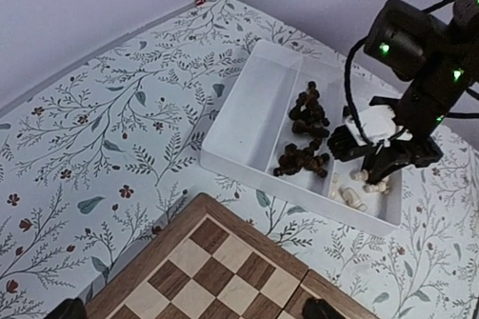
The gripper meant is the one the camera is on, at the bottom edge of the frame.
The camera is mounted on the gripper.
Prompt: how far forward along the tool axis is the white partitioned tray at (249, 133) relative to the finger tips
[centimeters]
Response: About 34.3 centimeters.

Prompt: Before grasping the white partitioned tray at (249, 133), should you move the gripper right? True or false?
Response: True

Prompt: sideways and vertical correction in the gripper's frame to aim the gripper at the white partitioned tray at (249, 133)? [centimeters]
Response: 7.5 centimeters right, 7.6 centimeters down.

